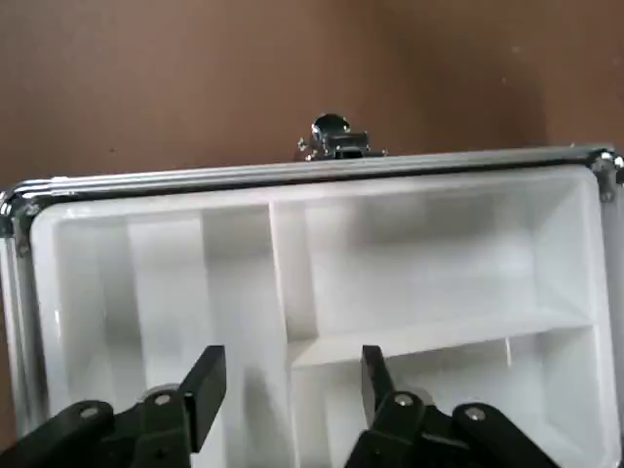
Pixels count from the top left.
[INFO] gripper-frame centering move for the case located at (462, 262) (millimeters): 85 to the right, 33 up
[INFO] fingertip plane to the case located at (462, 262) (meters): 0.05
